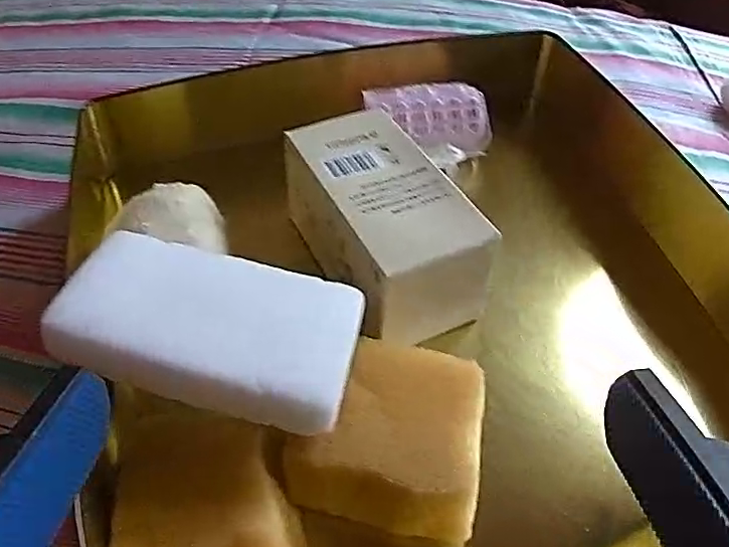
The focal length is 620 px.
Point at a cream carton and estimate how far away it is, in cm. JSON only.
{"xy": [389, 223], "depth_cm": 23.7}
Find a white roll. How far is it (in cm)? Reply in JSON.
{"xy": [178, 218], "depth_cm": 25.0}
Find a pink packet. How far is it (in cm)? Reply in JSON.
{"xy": [429, 113], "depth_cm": 32.4}
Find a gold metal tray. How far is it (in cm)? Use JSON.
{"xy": [681, 213], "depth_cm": 27.7}
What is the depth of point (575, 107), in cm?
34.5
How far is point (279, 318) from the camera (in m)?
0.196
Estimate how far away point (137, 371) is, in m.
0.172
